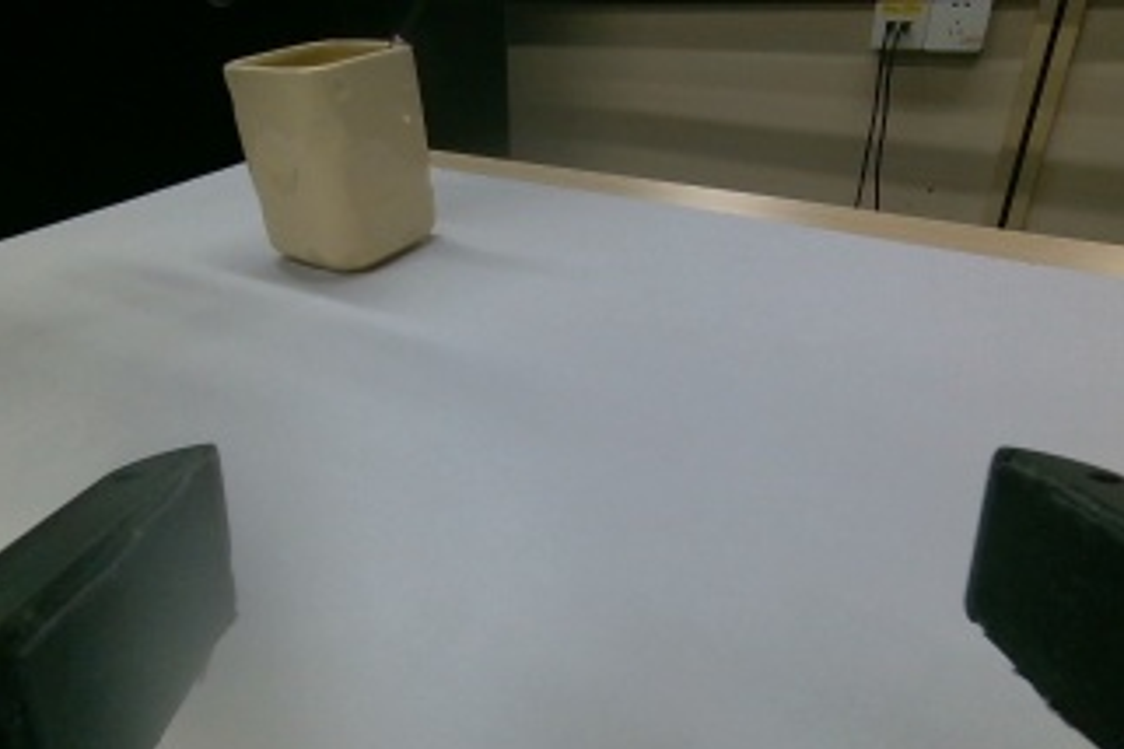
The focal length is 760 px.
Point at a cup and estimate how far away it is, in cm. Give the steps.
Pixel: (330, 155)
Endpoints: (253, 174), (424, 136)
Size in the image = √((424 - 253)² + (174 - 136)²) = 175 px
Actual size ≈ 9.5 cm
Distance from the camera = focal length × actual size / size in the image = 760 × 9.5 / 175 = 41.3 cm
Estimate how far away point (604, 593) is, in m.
0.22
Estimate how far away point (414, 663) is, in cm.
20.1
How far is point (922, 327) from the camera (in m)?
0.33
